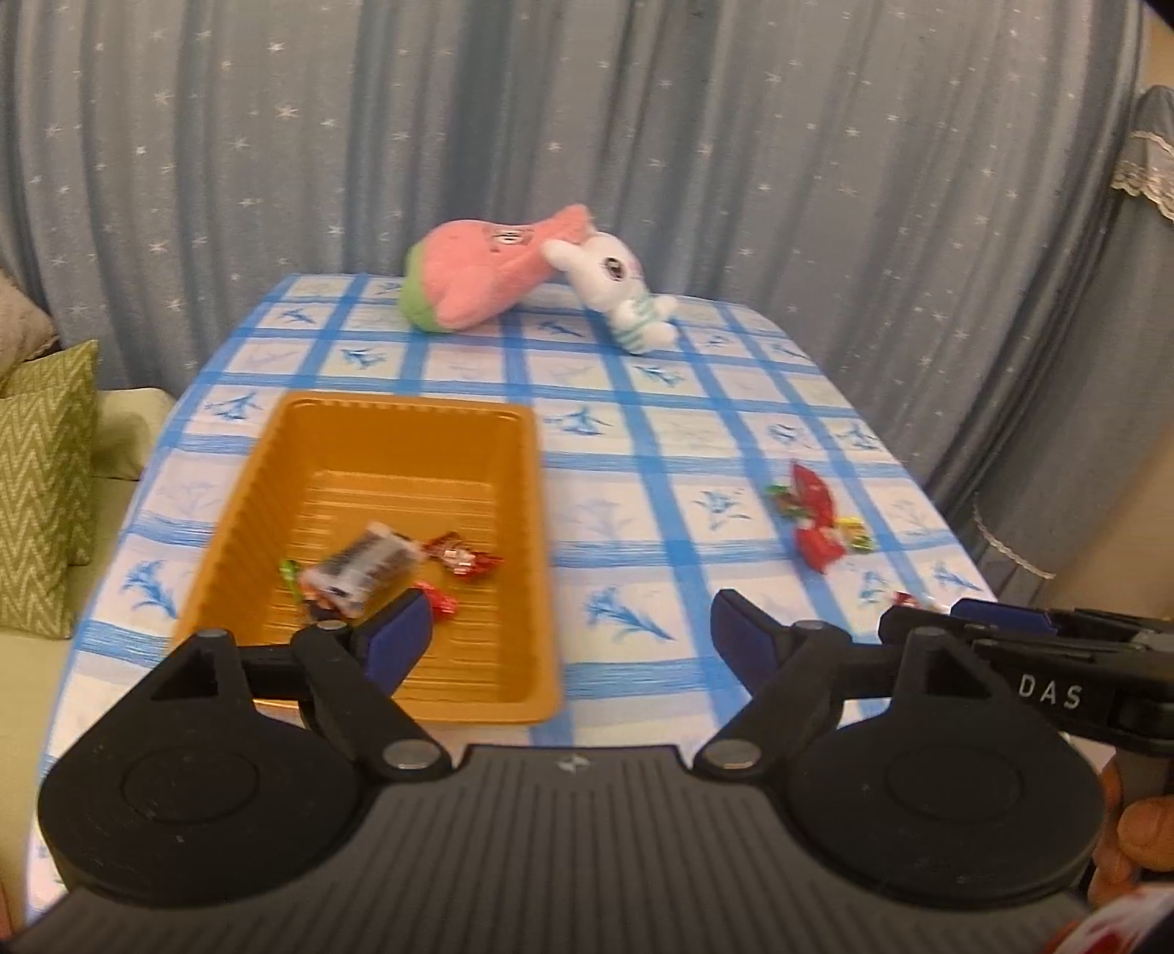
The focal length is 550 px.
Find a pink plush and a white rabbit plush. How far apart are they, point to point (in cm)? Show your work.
Pink plush: pixel (470, 269), depth ≈ 58.3 cm
White rabbit plush: pixel (605, 273), depth ≈ 59.5 cm
Difference in the image plane ≈ 15.2 cm
Depth difference = 59.5 - 58.3 = 1.2 cm
Total distance = √(difference in the image plane² + depth difference²) = √(15.2² + 1.2²) = 15.2 cm
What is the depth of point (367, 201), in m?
0.745
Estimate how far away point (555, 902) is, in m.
0.038
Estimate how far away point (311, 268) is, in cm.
78.5
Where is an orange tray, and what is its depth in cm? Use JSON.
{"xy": [332, 465], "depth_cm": 43.1}
